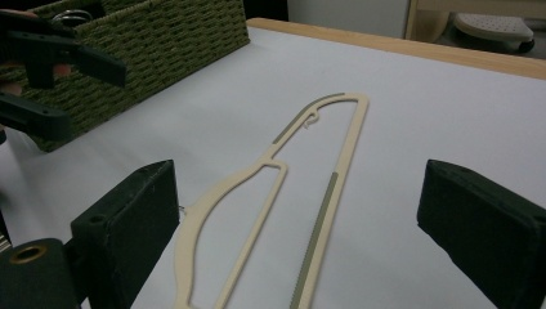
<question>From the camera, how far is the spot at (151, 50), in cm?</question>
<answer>40.4</answer>
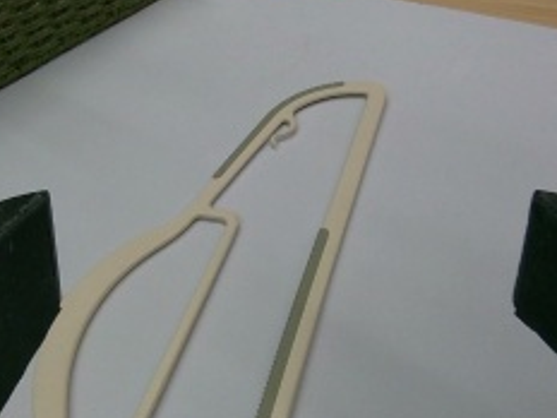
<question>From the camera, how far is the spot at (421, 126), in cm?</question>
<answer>32.4</answer>
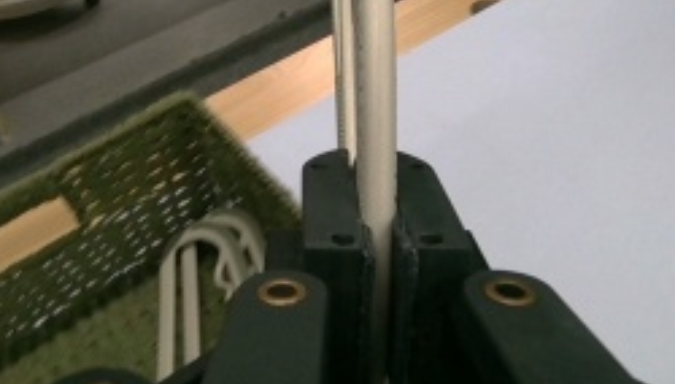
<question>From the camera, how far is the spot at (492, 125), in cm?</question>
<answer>48.8</answer>
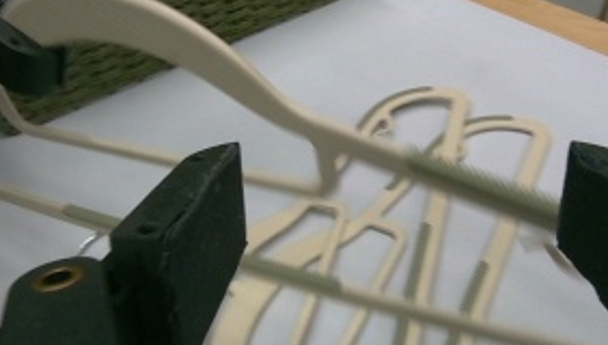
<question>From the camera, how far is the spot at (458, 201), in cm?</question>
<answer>29.1</answer>
